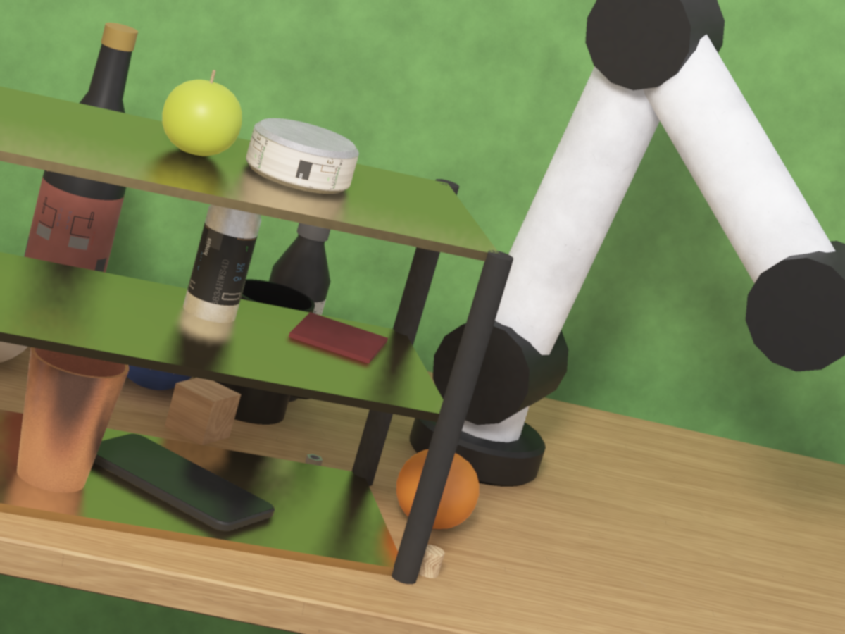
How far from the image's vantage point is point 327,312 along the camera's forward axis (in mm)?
2419

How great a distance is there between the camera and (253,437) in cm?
201.6

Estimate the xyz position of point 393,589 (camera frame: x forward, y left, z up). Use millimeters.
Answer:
(1790, 23, -216)

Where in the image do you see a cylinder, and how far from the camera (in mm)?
(432,561), 1826 mm

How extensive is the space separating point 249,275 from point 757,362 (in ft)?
1.866

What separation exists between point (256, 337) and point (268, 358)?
4.5 centimetres

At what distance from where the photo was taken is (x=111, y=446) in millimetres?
1866

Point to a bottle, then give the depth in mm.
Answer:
(222, 264), 1816 mm

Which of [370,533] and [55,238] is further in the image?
[55,238]

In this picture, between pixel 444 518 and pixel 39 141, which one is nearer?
pixel 39 141

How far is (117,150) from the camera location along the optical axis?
1716mm

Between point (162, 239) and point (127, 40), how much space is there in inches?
15.21

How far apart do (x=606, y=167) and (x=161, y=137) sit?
41.7 centimetres

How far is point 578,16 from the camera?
7.691 ft

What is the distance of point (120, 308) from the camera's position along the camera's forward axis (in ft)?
5.899

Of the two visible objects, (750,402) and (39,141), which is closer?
(39,141)

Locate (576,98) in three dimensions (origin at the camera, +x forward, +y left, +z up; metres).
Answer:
(2.373, -0.161, 0.229)

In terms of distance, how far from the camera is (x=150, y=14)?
90.27 inches

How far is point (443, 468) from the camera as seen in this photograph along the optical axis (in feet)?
5.834
